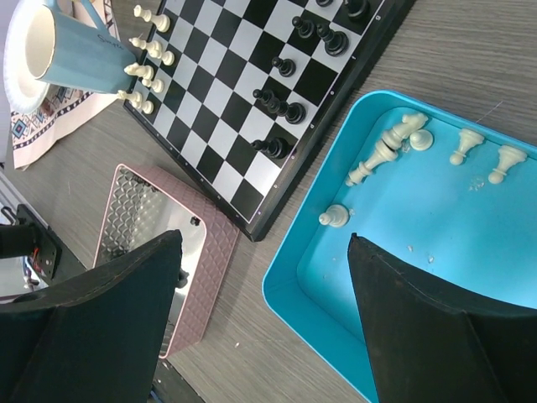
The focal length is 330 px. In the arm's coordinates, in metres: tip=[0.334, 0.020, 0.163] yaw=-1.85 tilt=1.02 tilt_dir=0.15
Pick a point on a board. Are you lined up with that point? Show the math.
Board: pixel (205, 119)
Going straight down, the gripper lands at: (366, 226)
Offset right in the image ≈ -0.170 m
Offset up in the image ≈ 0.108 m
Image right, in the arm's axes = (cos(yaw), sin(yaw)) = (cos(-1.85), sin(-1.85)) = (-0.276, -0.961)
Image up, in the arm's axes = (-sin(yaw), cos(yaw)) = (0.961, -0.276)
Move = offset right * image right + offset up * image up = -0.170 * (-0.276, -0.961) + 0.108 * (0.961, -0.276) = (0.151, 0.134) m
New position = tip + move = (0.334, 0.020) + (0.151, 0.134) = (0.485, 0.154) m
Length of the move = sqrt(0.151^2 + 0.134^2) = 0.202 m
Lined up (within 0.02 m)? 0.202 >= 0.02, so no
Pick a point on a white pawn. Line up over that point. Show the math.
White pawn: pixel (512, 155)
Going straight down, the gripper lands at: (366, 226)
Offset right in the image ≈ 0.097 m
Offset up in the image ≈ 0.049 m
Image right, in the arm's axes = (cos(yaw), sin(yaw)) = (cos(-1.85), sin(-1.85)) = (-0.276, -0.961)
Image up, in the arm's axes = (-sin(yaw), cos(yaw)) = (0.961, -0.276)
Move = offset right * image right + offset up * image up = 0.097 * (-0.276, -0.961) + 0.049 * (0.961, -0.276) = (0.020, -0.107) m
New position = tip + move = (0.334, 0.020) + (0.020, -0.107) = (0.354, -0.087) m
Length of the move = sqrt(0.020^2 + (-0.107)^2) = 0.109 m
Lined up before the move (within 0.02 m)? 0.109 >= 0.02, so no
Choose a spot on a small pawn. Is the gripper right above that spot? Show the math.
Small pawn: pixel (336, 214)
Going straight down, the gripper lands at: (366, 226)
Offset right in the image ≈ -0.021 m
Offset up in the image ≈ 0.008 m
Image right, in the arm's axes = (cos(yaw), sin(yaw)) = (cos(-1.85), sin(-1.85)) = (-0.276, -0.961)
Image up, in the arm's axes = (-sin(yaw), cos(yaw)) = (0.961, -0.276)
Move = offset right * image right + offset up * image up = -0.021 * (-0.276, -0.961) + 0.008 * (0.961, -0.276) = (0.013, 0.018) m
New position = tip + move = (0.334, 0.020) + (0.013, 0.018) = (0.347, 0.038) m
Length of the move = sqrt(0.013^2 + 0.018^2) = 0.022 m
Lined up (within 0.02 m)? 0.022 >= 0.02, so no
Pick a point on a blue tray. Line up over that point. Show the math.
Blue tray: pixel (435, 213)
Going straight down, the gripper lands at: (366, 226)
Offset right in the image ≈ 0.052 m
Offset up in the image ≈ 0.011 m
Image right, in the arm's axes = (cos(yaw), sin(yaw)) = (cos(-1.85), sin(-1.85)) = (-0.276, -0.961)
Image up, in the arm's axes = (-sin(yaw), cos(yaw)) = (0.961, -0.276)
Move = offset right * image right + offset up * image up = 0.052 * (-0.276, -0.961) + 0.011 * (0.961, -0.276) = (-0.004, -0.053) m
New position = tip + move = (0.334, 0.020) + (-0.004, -0.053) = (0.330, -0.033) m
Length of the move = sqrt((-0.004)^2 + (-0.053)^2) = 0.053 m
Lined up before the move (within 0.02 m)? 0.053 >= 0.02, so no
